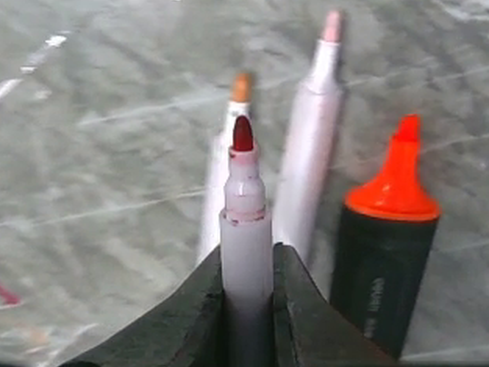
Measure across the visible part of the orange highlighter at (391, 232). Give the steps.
True size ≈ 2.6 cm
Edges: (341, 218), (431, 244)
Apparent size = √((431 − 341)² + (244 − 218)²) = 94 px
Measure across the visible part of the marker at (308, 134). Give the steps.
True size ≈ 1.3 cm
Edges: (287, 130), (333, 139)
Apparent size = √((333 − 287)² + (139 − 130)²) = 47 px
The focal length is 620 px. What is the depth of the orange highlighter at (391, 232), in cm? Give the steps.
Distance from the camera = focal length × true size ÷ apparent size = 620 × 2.6 ÷ 94 = 17.1 cm
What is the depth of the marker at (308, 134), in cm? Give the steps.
Distance from the camera = focal length × true size ÷ apparent size = 620 × 1.3 ÷ 47 = 17.1 cm
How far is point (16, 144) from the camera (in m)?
0.188
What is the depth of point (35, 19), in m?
0.172
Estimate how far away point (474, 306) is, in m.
0.197
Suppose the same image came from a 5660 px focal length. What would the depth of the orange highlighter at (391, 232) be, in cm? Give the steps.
Distance from the camera = focal length × true size ÷ apparent size = 5660 × 2.6 ÷ 94 = 156.6 cm
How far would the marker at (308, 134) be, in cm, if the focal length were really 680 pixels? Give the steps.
Distance from the camera = focal length × true size ÷ apparent size = 680 × 1.3 ÷ 47 = 18.8 cm
